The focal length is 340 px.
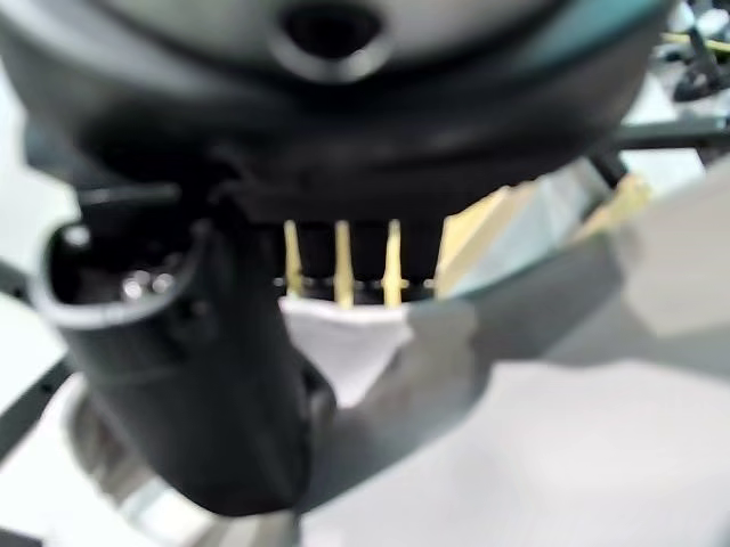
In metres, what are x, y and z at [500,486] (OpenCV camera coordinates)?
(0.030, 0.045, 0.076)

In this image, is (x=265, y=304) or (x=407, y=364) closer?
(x=265, y=304)

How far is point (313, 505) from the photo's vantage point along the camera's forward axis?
0.301 ft

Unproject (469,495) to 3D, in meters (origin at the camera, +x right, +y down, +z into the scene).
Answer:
(0.024, 0.048, 0.077)

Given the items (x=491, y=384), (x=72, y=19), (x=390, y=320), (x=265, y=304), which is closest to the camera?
(x=72, y=19)

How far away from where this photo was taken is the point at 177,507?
0.103 metres

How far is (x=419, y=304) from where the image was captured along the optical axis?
0.378 ft

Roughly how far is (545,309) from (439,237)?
40mm

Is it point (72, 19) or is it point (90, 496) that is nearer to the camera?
point (72, 19)

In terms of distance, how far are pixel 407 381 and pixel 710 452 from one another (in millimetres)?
65

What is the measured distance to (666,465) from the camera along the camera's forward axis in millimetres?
65

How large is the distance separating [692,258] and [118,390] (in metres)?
0.136

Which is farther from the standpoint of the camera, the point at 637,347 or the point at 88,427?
the point at 88,427

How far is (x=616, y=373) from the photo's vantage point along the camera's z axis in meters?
0.082

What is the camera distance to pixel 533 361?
92mm

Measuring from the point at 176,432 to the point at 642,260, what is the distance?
12.4cm

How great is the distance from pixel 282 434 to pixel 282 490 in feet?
0.064

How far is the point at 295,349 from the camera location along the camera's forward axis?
98mm

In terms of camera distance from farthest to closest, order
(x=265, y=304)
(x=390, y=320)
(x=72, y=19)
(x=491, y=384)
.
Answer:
(x=390, y=320)
(x=491, y=384)
(x=265, y=304)
(x=72, y=19)

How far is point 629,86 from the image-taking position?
49 millimetres

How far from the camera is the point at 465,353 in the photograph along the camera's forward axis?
0.100 metres

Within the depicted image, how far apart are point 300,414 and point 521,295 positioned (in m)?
0.073

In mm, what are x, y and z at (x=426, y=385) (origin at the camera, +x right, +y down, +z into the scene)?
(18, 30, 100)
